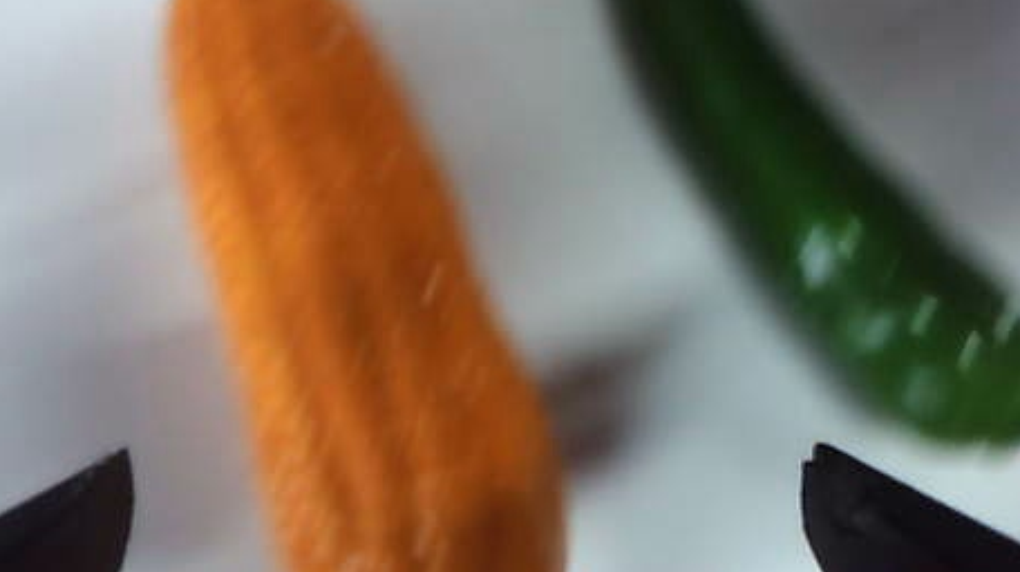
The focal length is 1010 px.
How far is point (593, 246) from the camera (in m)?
0.217
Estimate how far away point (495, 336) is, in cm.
16.4
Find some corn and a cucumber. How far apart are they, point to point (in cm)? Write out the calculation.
Corn: at (365, 410), depth: about 15.1 cm
Cucumber: at (790, 188), depth: about 18.3 cm
Gap across the image: about 8.2 cm
Depth gap = 18.3 - 15.1 = 3.2 cm
Straight-line distance = sqrt(gap across the image^2 + depth gap^2) = sqrt(8.2^2 + 3.2^2) = 8.8 cm
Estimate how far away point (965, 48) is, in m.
0.220
